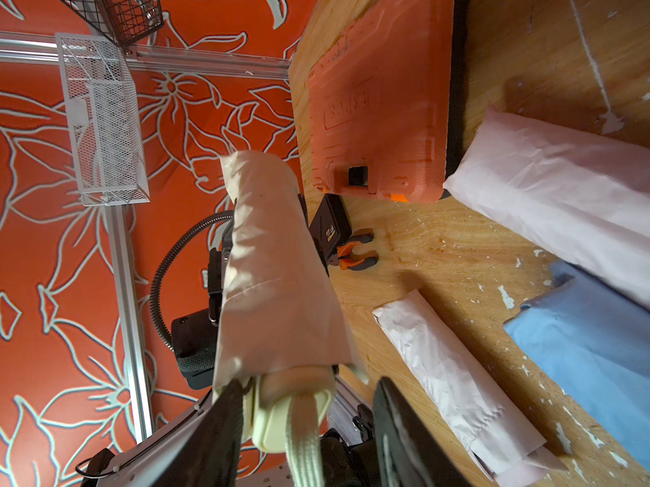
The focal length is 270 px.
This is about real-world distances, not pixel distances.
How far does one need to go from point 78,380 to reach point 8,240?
28.9 centimetres

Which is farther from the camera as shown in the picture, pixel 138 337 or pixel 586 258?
pixel 138 337

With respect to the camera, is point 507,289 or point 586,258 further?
point 507,289

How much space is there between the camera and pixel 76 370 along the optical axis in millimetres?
533

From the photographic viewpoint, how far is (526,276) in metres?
0.238

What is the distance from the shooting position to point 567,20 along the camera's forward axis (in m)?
0.190

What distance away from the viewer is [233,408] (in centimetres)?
8.0

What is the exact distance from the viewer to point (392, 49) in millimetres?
270

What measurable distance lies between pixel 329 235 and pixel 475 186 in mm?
326

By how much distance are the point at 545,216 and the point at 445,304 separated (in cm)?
16.5

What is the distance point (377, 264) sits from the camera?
0.435 m

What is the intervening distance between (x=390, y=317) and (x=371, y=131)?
8.08 inches

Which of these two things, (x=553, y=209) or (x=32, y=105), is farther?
(x=32, y=105)

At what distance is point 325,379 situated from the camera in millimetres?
93

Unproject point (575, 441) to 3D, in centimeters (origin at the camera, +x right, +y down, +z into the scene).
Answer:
(19.1, 14.1, 22.2)

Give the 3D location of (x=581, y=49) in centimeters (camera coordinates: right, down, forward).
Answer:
(16.9, -11.9, 18.6)

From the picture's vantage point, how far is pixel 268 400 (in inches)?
3.55
